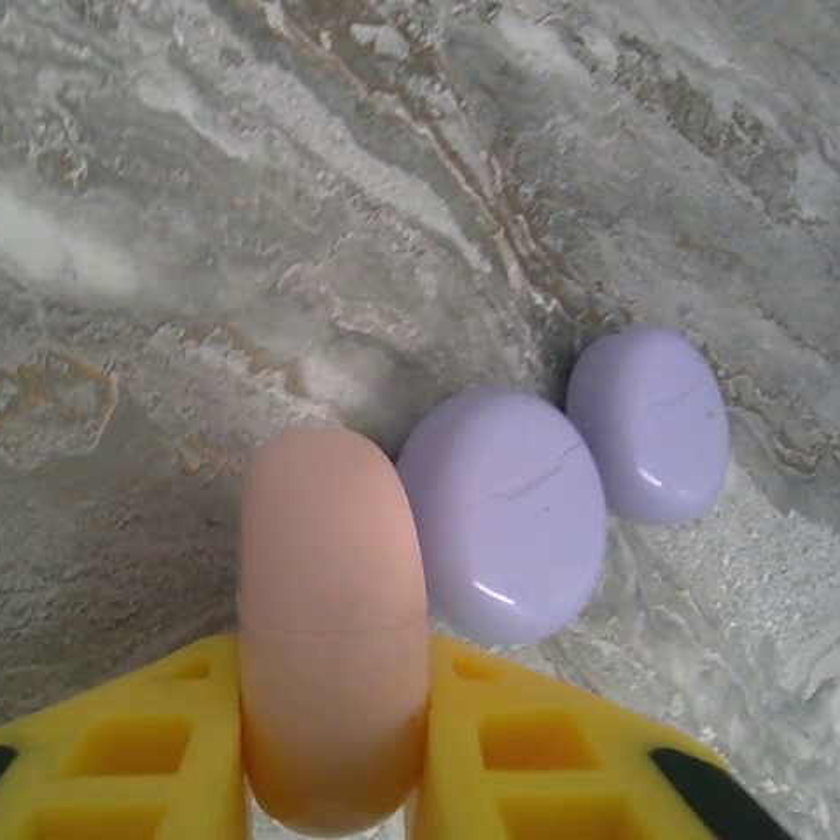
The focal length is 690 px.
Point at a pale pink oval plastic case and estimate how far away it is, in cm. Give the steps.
Location: (329, 646)
Endpoints: (240, 631), (429, 631)
Size in pixels = 429 - 240 = 189 px
True size ≈ 1.9 cm
Depth = focal length · true size / size in pixels = 690 · 1.9 / 189 = 6.9 cm
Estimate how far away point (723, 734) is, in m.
0.183
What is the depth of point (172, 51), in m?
0.126
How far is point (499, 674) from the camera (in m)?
0.076
